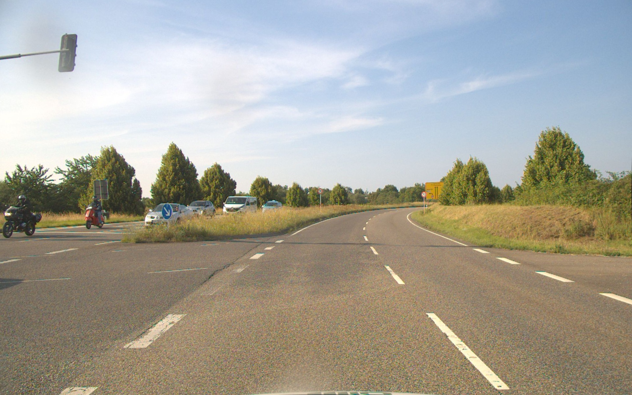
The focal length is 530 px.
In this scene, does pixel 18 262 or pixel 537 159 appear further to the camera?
pixel 537 159

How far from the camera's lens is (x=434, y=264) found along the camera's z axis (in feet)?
45.3

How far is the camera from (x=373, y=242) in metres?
21.0

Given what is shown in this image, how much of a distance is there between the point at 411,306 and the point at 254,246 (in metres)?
11.6

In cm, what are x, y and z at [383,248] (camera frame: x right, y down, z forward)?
(219, 179, 1859)

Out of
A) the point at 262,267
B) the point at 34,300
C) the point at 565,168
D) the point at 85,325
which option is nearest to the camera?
the point at 85,325

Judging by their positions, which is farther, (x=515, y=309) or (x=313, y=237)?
(x=313, y=237)

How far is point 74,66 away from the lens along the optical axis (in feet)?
66.0

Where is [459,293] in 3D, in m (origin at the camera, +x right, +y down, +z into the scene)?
(2.43, 1.66, 9.35)

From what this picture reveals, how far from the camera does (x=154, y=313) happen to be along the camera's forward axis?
24.2 feet

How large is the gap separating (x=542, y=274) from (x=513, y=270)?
29.1 inches

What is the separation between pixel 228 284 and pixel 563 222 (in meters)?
17.9

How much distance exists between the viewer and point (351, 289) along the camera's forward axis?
9553 mm

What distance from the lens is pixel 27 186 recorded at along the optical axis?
223 feet

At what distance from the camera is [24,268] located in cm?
1223

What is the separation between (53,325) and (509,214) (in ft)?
77.2

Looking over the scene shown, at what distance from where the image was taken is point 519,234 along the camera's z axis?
23.6 metres

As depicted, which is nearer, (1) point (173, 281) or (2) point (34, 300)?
(2) point (34, 300)

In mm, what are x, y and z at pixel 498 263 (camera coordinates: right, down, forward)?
(4714, 1753, 14144)

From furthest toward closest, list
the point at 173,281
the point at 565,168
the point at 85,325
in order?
the point at 565,168
the point at 173,281
the point at 85,325

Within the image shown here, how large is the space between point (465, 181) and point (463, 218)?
2002 cm

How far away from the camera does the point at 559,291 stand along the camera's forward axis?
9.70 metres

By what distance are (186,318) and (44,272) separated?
647 centimetres
